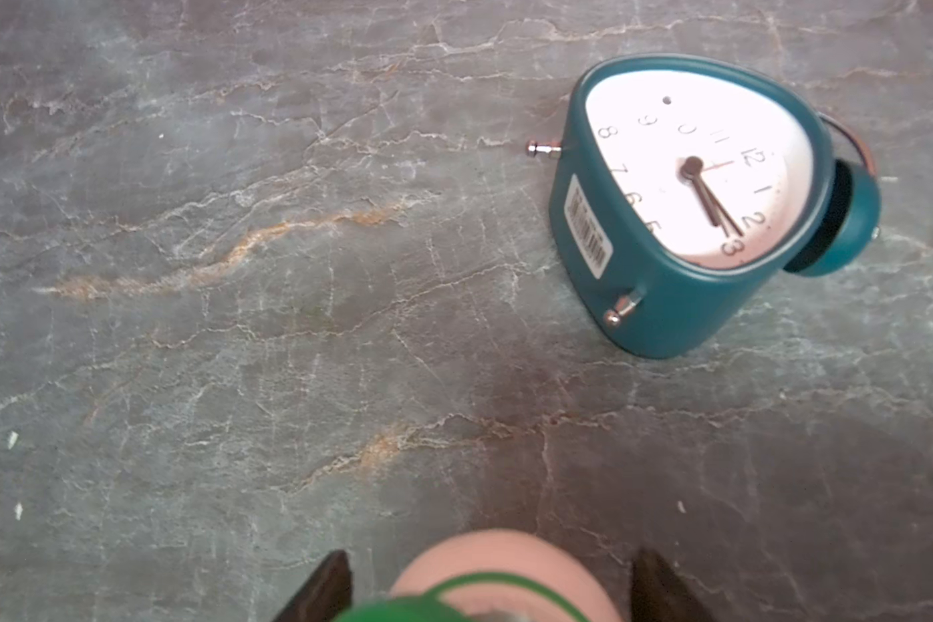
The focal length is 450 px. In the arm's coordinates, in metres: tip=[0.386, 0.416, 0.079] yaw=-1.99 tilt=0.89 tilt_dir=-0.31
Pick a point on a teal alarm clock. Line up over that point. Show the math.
Teal alarm clock: pixel (685, 212)
Where the gripper would land: (481, 580)
Gap right in the picture ≈ 0.064 m
Gap up in the picture ≈ 0.095 m
Picture right, in the arm's axes = (cos(yaw), sin(yaw)) = (cos(-1.99), sin(-1.99)) = (-0.407, -0.913)
Picture up, in the arm's axes = (-sin(yaw), cos(yaw)) = (0.913, -0.407)
Move = gap right × picture right + gap up × picture up = 0.064 × (-0.407, -0.913) + 0.095 × (0.913, -0.407) = (0.061, -0.097) m
New position = tip + move = (0.386, 0.416) + (0.061, -0.097) = (0.447, 0.319) m
Distance to move = √(0.061² + (-0.097)²) = 0.115 m
Lined up to begin with (within 0.02 m)? 0.115 ≥ 0.02, so no
